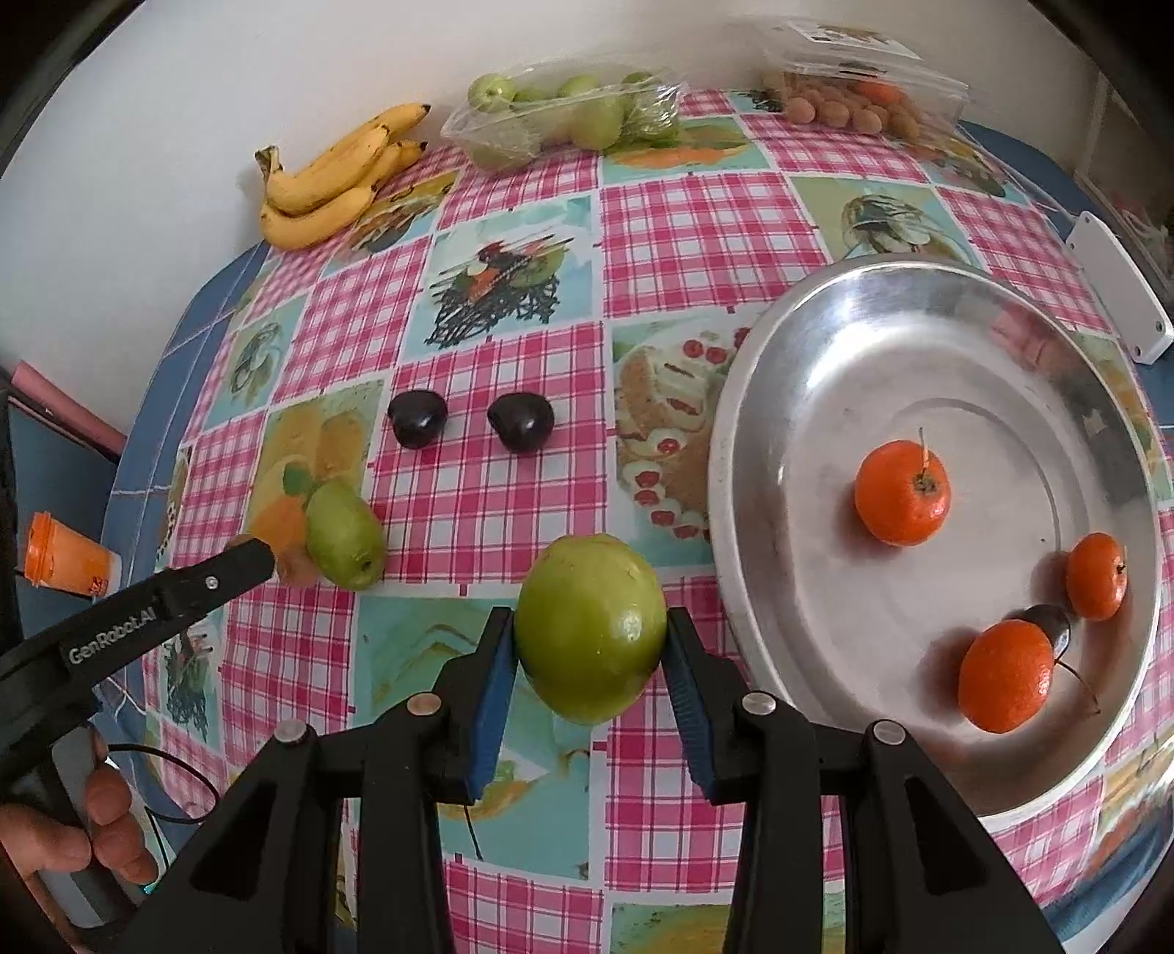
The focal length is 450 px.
- distance between the round silver metal tray @ column 777, row 410 and the round green fruit @ column 591, row 624 (inches): 4.3
- the round green fruit measured width (inches): 1.5
- deeper object, the round green fruit vs the round silver metal tray: round silver metal tray
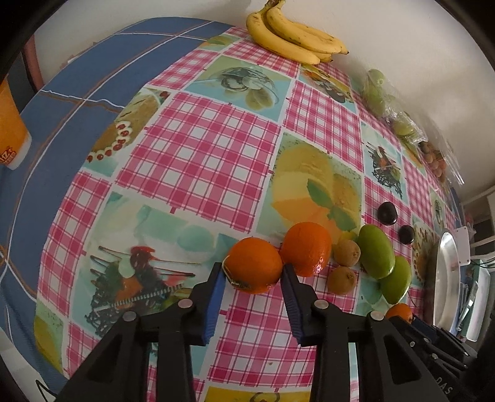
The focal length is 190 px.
- the orange measured width (inches): 1.3
